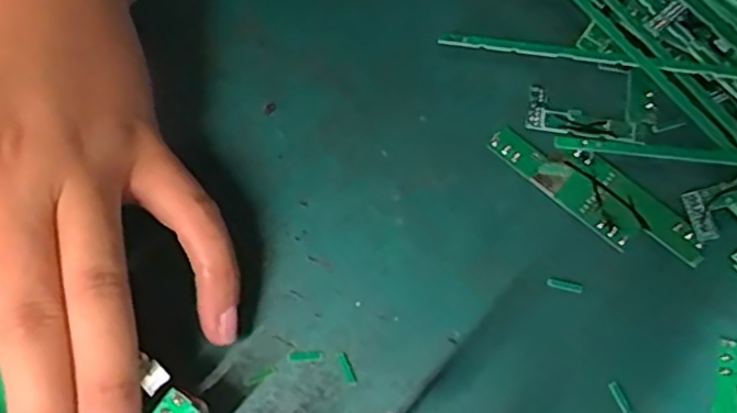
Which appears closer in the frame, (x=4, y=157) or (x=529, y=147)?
(x=4, y=157)

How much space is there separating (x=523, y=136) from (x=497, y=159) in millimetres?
14

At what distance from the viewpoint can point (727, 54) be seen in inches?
10.17

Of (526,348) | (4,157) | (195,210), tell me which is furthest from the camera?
(526,348)

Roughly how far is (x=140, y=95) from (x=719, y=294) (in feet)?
0.695

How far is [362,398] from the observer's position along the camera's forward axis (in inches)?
9.29

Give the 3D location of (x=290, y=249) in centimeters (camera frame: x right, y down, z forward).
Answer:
(-2.9, 1.6, 25.2)

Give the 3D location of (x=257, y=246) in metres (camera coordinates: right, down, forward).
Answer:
(-0.041, 0.015, 0.254)

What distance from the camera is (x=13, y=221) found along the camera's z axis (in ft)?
0.629

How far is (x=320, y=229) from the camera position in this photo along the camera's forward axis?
0.255 meters

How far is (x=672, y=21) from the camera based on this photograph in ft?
0.854

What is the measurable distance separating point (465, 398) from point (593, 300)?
0.058m

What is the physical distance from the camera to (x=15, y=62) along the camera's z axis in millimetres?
199

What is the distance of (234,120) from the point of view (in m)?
0.266

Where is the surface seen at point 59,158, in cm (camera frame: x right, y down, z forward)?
(-9.0, -1.4, 20.0)

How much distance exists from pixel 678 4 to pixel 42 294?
9.55 inches

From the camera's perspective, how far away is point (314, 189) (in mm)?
260

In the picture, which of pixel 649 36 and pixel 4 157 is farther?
pixel 649 36

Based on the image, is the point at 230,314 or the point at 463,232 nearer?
the point at 230,314

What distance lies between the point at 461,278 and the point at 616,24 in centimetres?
11.5

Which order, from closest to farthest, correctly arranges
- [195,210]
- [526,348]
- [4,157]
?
[4,157], [195,210], [526,348]

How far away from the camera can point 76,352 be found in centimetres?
18.9
